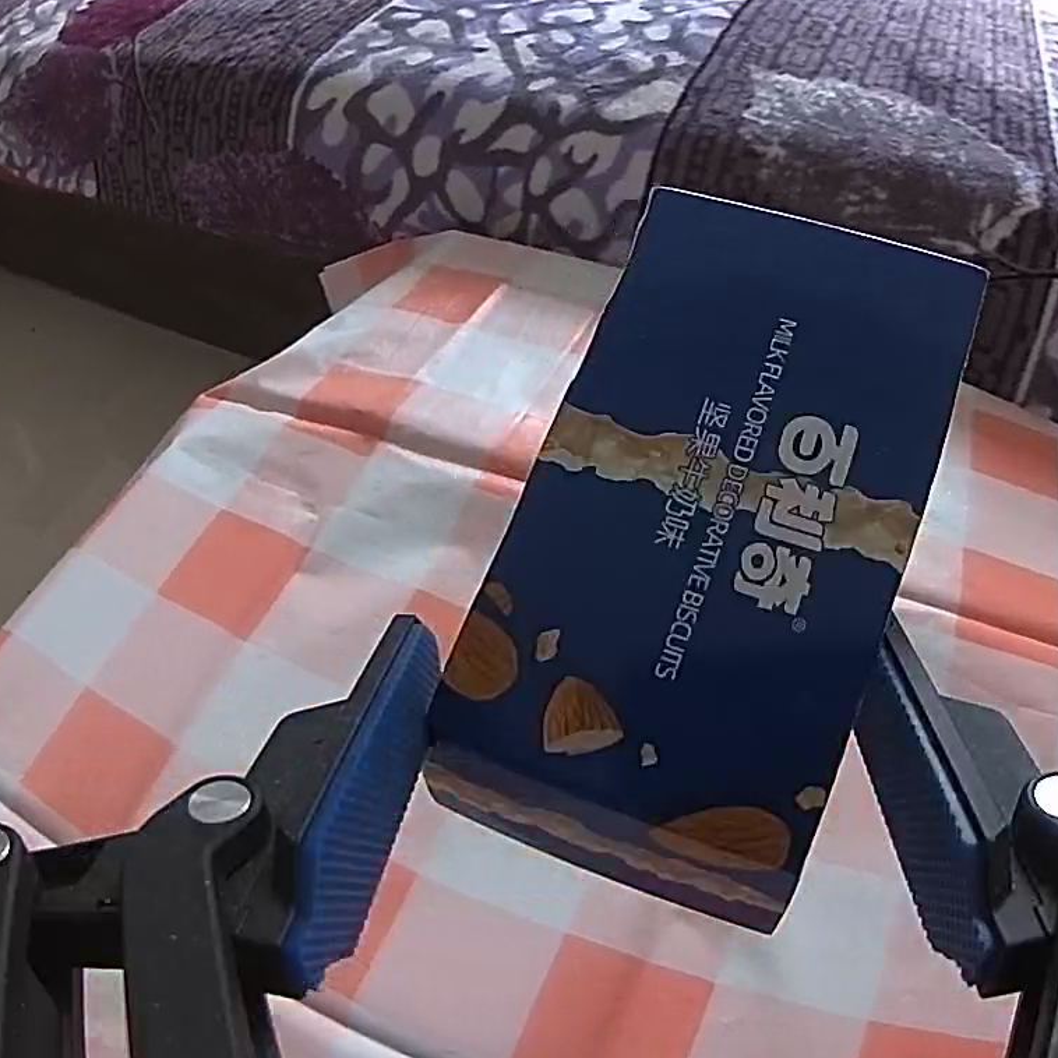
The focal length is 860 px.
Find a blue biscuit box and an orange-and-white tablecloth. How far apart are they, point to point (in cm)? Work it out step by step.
Blue biscuit box: at (732, 559), depth ≈ 10.8 cm
Orange-and-white tablecloth: at (215, 614), depth ≈ 33.9 cm
Difference in the image plane ≈ 21.0 cm
Depth difference = 33.9 - 10.8 = 23.1 cm
Total distance = √(difference in the image plane² + depth difference²) = √(21.0² + 23.1²) = 31.2 cm
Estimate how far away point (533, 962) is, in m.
0.253
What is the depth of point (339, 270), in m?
0.625
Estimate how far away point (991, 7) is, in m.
0.786
